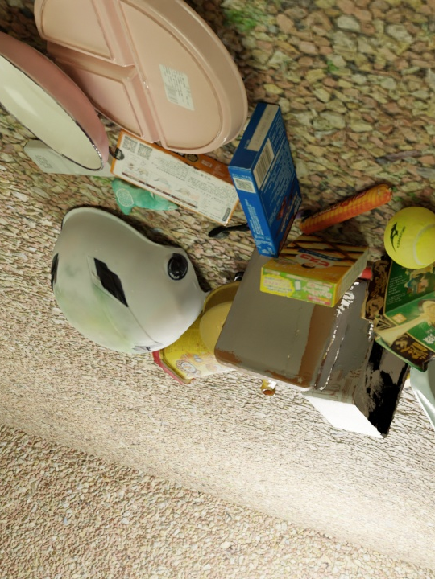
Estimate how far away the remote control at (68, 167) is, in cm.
93.1
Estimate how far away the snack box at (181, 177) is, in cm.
86.2
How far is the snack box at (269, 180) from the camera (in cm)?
77.3
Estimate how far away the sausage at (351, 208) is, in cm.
82.7
